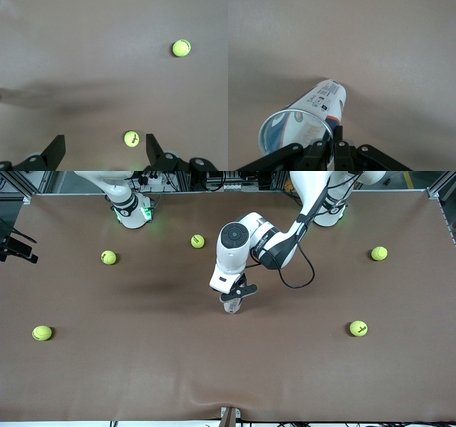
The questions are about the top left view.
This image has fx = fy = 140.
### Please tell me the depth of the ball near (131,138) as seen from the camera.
The ball near (131,138) lies at roughly 620 mm from the camera.

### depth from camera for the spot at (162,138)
In camera coordinates, the spot at (162,138) has a depth of 674 mm.

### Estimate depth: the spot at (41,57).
From the viewpoint of this photo, the spot at (41,57) is 622 mm away.

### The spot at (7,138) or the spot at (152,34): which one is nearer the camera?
Comparing the spot at (7,138) and the spot at (152,34), the smaller distance from the camera belongs to the spot at (152,34).

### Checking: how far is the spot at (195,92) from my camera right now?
The spot at (195,92) is at a depth of 625 mm.

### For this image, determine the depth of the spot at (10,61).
From the lens, the spot at (10,61) is about 630 mm away.

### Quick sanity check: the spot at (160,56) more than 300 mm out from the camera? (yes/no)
Yes.

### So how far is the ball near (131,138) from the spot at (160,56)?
Straight-line distance, the ball near (131,138) to the spot at (160,56): 387 mm.

